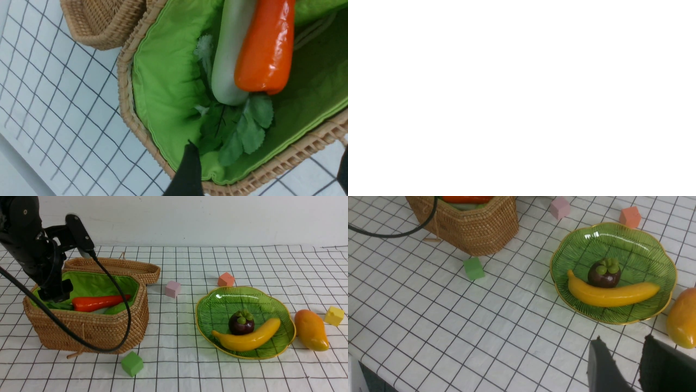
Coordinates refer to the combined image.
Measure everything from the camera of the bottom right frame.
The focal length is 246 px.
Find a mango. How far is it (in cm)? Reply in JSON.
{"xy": [680, 321], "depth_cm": 43.0}
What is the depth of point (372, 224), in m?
0.69
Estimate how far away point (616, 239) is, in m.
0.57
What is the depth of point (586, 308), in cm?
50.7
